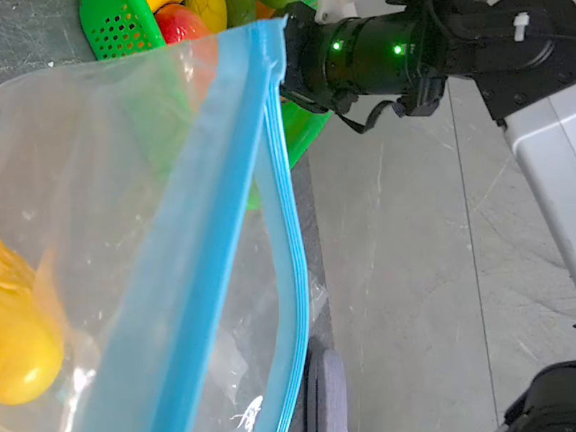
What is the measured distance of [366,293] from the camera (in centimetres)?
85.3

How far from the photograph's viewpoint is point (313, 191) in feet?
2.67

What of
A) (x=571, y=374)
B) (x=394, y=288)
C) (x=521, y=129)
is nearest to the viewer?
(x=521, y=129)

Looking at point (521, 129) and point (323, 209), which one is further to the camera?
point (323, 209)

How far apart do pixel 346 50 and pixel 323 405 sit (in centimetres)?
43.3

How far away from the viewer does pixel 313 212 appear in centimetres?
80.1

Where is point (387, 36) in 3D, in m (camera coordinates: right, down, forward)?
(0.063, -0.119, 0.400)

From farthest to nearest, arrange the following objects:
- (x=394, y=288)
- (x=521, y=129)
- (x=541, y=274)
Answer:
(x=394, y=288)
(x=541, y=274)
(x=521, y=129)

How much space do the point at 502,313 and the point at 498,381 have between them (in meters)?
0.09

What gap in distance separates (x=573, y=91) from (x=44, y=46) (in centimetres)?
36.7

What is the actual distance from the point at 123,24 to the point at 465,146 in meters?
0.55

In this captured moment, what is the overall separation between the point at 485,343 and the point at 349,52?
50.8cm

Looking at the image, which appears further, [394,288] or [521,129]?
[394,288]

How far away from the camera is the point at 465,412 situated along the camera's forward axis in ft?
2.61

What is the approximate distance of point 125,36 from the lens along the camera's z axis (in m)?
0.39

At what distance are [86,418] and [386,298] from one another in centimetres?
79.0

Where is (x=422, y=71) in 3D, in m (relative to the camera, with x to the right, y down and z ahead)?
(0.085, -0.092, 0.393)

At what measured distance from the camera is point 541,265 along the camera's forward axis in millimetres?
754

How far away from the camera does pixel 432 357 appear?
81.2 centimetres

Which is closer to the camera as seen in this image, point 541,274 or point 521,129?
point 521,129

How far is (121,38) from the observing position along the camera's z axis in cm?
39.6

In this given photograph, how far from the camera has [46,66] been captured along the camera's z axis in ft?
1.25

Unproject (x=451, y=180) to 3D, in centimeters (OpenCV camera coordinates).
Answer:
(21.2, -4.3, 79.8)
